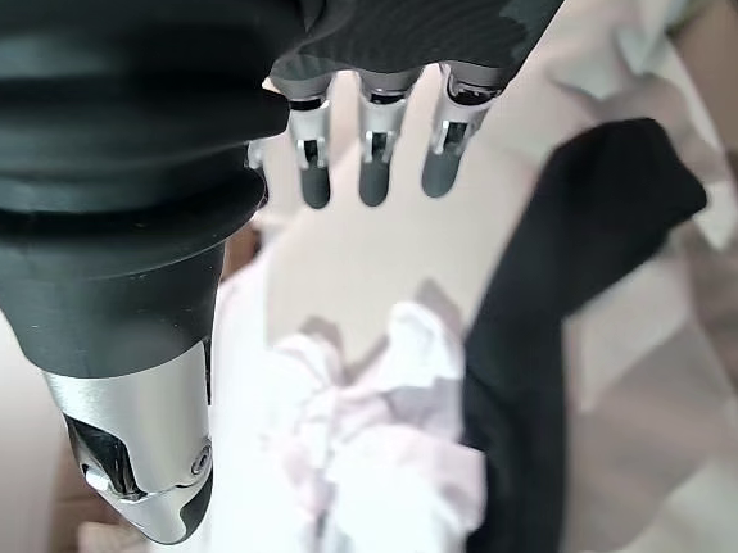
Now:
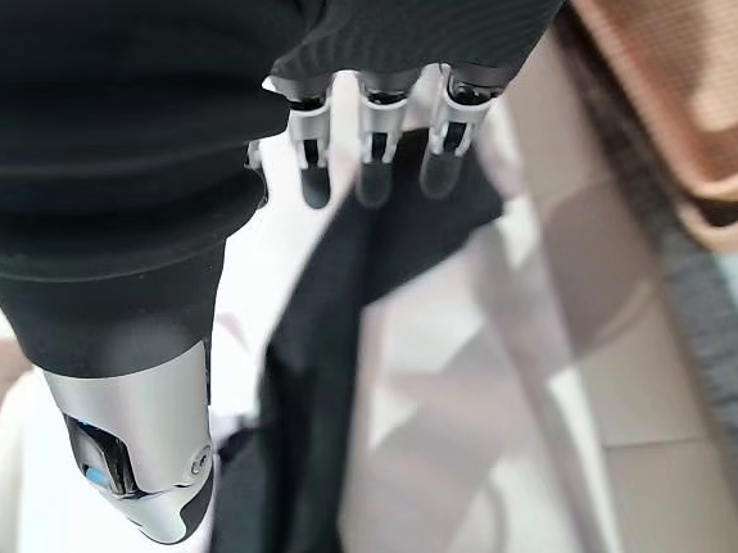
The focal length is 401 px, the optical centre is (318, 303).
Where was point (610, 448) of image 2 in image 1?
out of view
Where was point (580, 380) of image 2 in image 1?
out of view
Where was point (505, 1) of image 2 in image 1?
on the gripper
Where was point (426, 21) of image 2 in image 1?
on the gripper
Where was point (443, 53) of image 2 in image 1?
on the gripper
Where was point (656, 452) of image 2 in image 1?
out of view
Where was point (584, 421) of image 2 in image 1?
out of view
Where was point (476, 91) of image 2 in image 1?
on the gripper
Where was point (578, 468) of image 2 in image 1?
out of view
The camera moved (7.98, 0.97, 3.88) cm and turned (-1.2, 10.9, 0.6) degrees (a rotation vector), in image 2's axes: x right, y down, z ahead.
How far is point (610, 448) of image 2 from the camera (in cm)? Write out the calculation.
In image 1: out of view, so can't triangulate
Depth by eye ≈ 31.8 cm
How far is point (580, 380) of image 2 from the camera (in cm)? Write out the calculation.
In image 1: out of view, so can't triangulate
Depth by eye ≈ 33.1 cm
